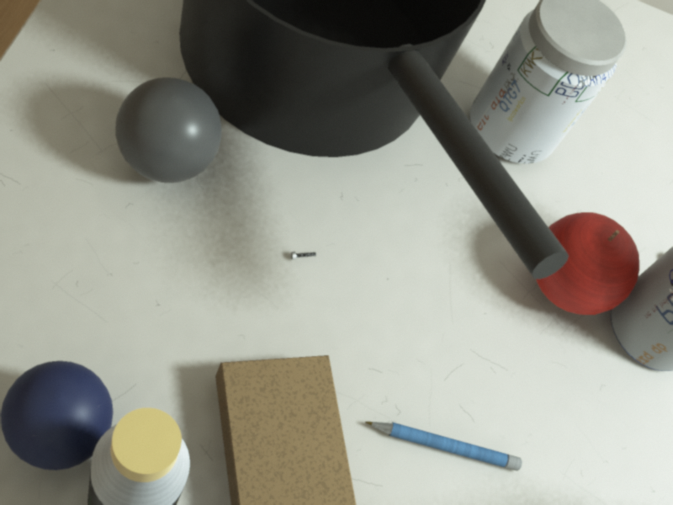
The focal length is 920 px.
From the camera, how far is the ball at (55, 415)? Report lengths in inches.
18.0 inches
Distance from the surface at (98, 304) to the pen at (449, 444)? Report lengths in inches.
9.0 inches
Which is the closer of the two, the jar at (548, 77) or the surface at (113, 462)?
the surface at (113, 462)
For this image, is the bottle at (140, 461) less than 10 inches away from the camera? Return a boolean.
false
Determine the distance from the bottle at (140, 461) to the jar at (548, 77). Report lengths in inches.
14.7 inches
I need to know if the pen at (449, 444) is closer than 9 inches to the camera. Return a boolean.
false
how far apart the ball at (55, 415) and the surface at (517, 30)
Report lengths in inches.
15.4 inches
what depth is the surface at (98, 304) at
Report lengths in inches.
21.7 inches
